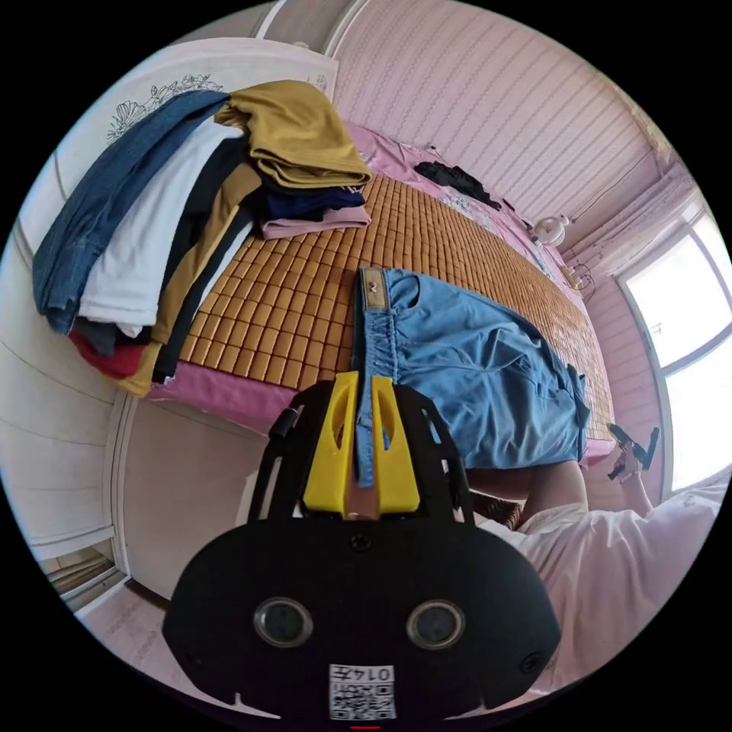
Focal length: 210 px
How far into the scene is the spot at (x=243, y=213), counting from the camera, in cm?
28.4 cm

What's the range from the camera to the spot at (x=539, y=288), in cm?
84.5 cm

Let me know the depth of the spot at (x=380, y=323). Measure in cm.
38.2 cm

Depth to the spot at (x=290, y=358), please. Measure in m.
0.339 m

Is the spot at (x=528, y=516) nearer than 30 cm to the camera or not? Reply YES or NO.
NO

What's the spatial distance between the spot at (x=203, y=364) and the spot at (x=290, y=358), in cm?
15.0 cm

